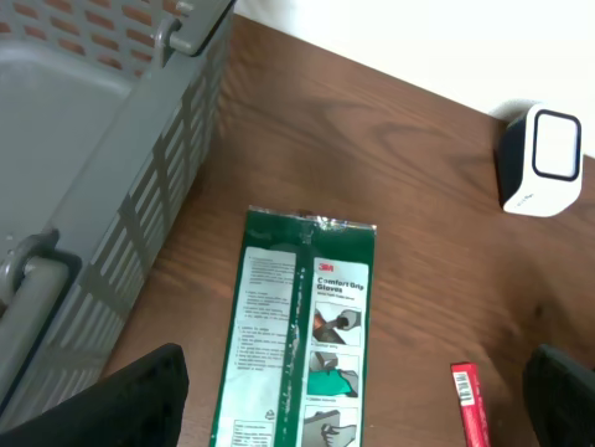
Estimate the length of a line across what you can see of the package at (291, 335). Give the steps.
Real span ≈ 13.6 cm
Edge pixels: (231, 327), (366, 345)
Span in the image = sqrt((366 - 231)^2 + (345 - 327)^2) = 136 px
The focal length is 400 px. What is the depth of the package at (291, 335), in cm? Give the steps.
Depth = focal length * real span / span in the image = 400 * 13.6 / 136 = 40.0 cm
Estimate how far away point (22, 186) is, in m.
0.366
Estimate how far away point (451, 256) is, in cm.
48.6
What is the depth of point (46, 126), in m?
0.391
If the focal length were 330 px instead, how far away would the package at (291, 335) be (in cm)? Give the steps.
Depth = focal length * real span / span in the image = 330 * 13.6 / 136 = 33.0 cm
